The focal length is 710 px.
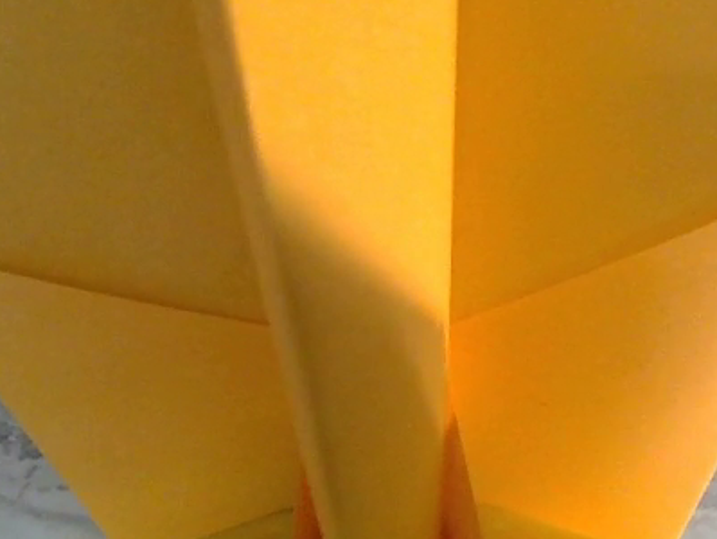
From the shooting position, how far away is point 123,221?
0.262ft

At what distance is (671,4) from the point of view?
7.7 cm

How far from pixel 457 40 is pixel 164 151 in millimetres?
35

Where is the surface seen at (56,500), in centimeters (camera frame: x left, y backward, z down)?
(3.9, -9.1, 3.0)

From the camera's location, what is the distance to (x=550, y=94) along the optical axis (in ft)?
0.260

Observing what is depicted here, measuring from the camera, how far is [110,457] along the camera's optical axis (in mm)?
89

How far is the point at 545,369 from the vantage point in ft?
0.278

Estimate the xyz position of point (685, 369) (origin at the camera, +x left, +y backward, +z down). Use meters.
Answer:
(-0.040, -0.085, 0.012)

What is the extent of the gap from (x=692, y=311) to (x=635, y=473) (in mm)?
22

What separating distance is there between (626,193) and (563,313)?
0.016 metres

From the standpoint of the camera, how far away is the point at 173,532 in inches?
3.59

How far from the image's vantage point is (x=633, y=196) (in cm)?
8.0

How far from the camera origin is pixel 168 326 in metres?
0.081

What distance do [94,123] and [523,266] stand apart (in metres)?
0.051

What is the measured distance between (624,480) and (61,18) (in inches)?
3.42

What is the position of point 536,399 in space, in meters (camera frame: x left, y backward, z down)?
(-0.022, -0.086, 0.016)

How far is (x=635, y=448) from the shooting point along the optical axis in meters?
0.088

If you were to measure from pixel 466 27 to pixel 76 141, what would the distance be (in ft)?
0.149
